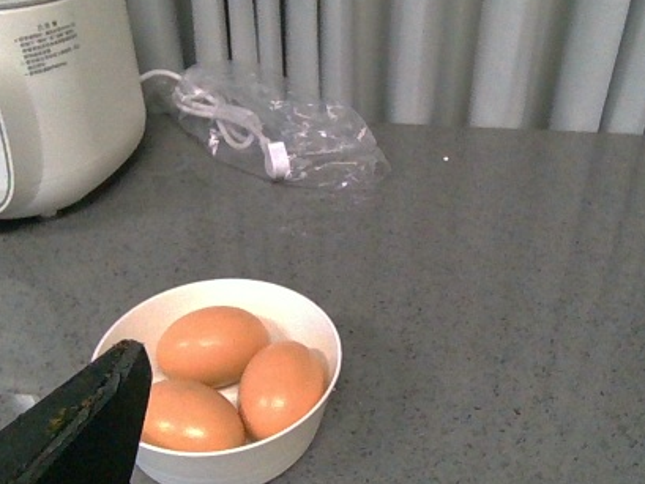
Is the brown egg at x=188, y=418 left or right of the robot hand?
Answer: Left.
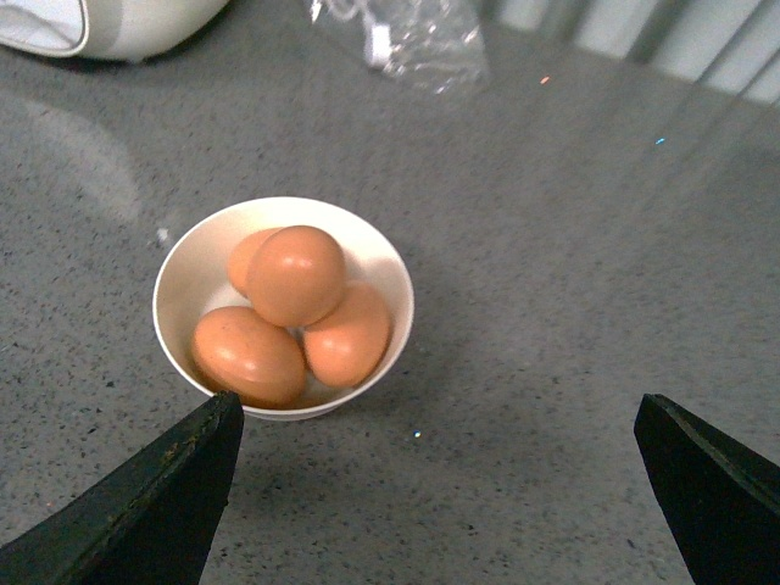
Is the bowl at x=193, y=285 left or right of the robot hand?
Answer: Left.
